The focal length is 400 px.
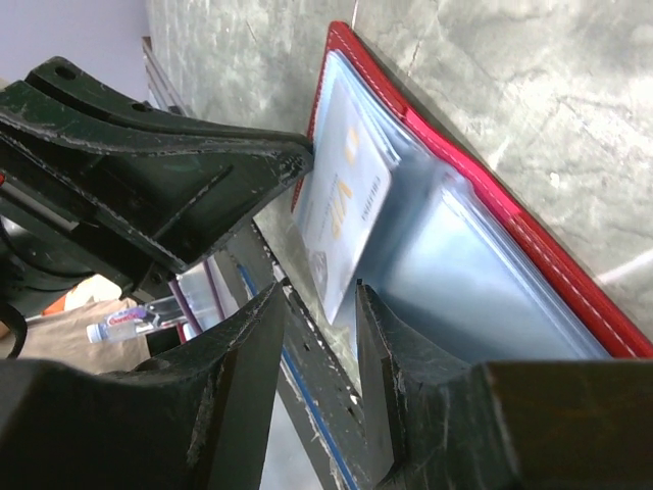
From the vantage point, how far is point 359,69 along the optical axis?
13.4cm

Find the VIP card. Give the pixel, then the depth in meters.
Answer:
(342, 194), 0.146 meters

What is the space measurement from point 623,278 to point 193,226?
169 mm

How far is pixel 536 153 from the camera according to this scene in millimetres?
91

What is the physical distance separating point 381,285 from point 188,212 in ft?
0.331

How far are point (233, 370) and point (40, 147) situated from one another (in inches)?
5.39

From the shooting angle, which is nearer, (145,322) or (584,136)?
(584,136)

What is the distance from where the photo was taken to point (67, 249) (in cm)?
17.2

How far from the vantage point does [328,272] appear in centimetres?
17.1

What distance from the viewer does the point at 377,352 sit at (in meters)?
0.087

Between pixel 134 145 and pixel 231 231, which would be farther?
pixel 231 231

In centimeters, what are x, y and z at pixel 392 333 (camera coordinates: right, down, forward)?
(1.4, 2.2, 9.6)

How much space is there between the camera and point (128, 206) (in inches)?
6.89

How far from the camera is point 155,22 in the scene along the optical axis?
49.2 cm

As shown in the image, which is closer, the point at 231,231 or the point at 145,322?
the point at 231,231

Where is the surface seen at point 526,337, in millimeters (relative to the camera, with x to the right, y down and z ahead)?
(46, 22, 95)

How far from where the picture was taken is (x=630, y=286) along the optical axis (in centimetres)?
8.0

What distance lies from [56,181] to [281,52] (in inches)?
4.57
